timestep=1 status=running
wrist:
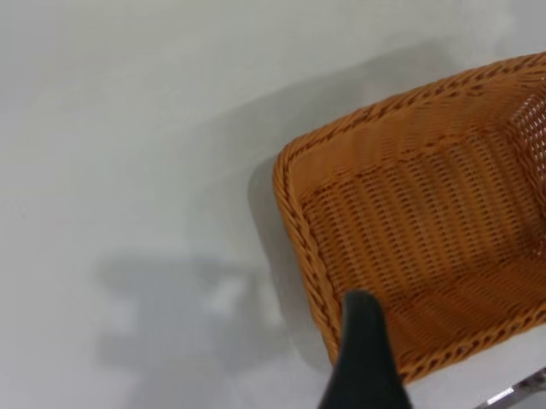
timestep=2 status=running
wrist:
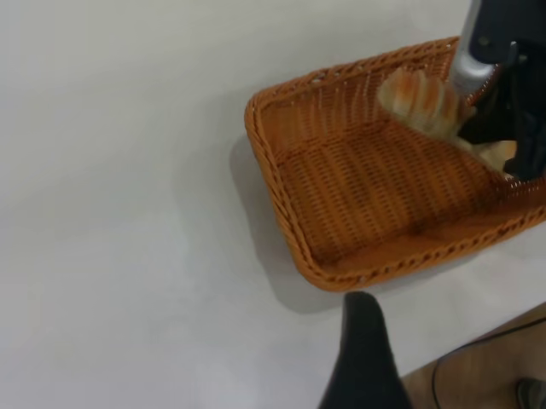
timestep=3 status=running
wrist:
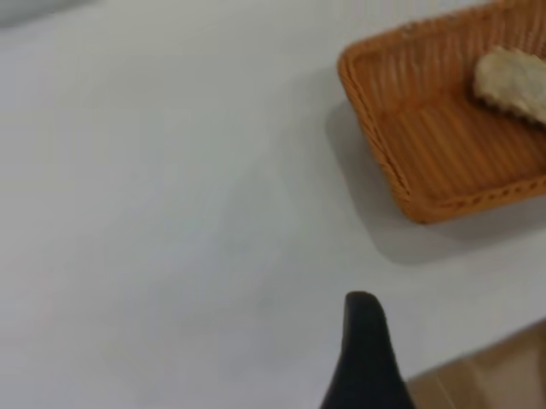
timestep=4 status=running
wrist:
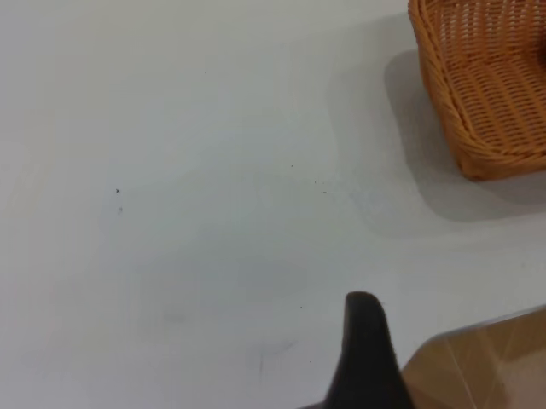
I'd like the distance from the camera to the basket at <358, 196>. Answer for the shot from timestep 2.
I'd estimate 20.9 inches.
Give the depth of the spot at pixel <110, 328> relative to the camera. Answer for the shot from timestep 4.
Its depth is about 15.6 inches.
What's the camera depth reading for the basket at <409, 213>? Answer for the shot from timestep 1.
18.5 inches, roughly.
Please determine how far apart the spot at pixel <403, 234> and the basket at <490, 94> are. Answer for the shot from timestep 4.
About 6.1 inches apart.
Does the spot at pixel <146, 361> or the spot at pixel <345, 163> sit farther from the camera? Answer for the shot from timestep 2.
The spot at pixel <345, 163>, it's more distant.
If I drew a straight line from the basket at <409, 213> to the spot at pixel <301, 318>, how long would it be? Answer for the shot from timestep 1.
They're about 5.4 inches apart.
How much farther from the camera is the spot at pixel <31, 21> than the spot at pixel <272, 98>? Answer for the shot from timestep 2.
Approximately 3.3 inches.
